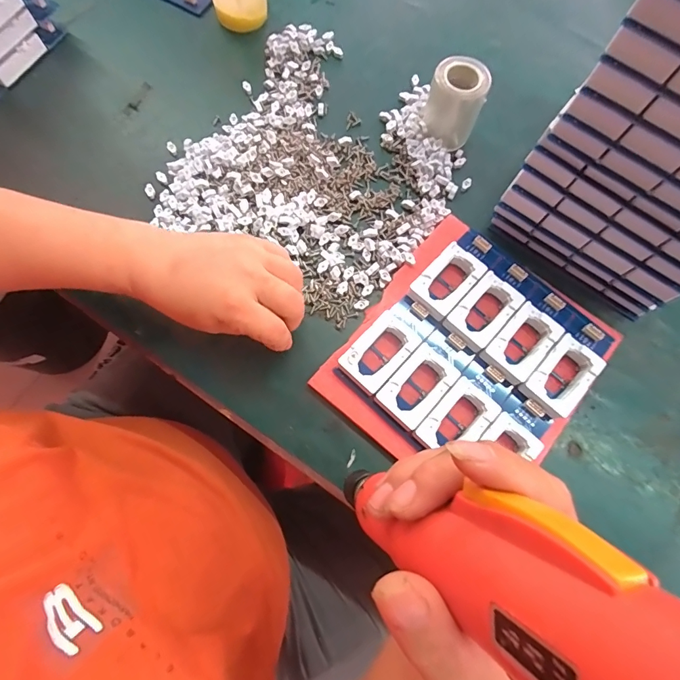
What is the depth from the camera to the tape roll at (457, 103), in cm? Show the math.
Opposite edges: (478, 60), (445, 148)
Physical size parallel to the image plane ≈ 9.3 cm
Size in the image = sqrt((478 - 445)^2 + (148 - 60)^2) = 94 px
Focal length ≈ 410 px
Distance = focal length * physical size / size in the image = 410 * 9.3 / 94 = 40.6 cm
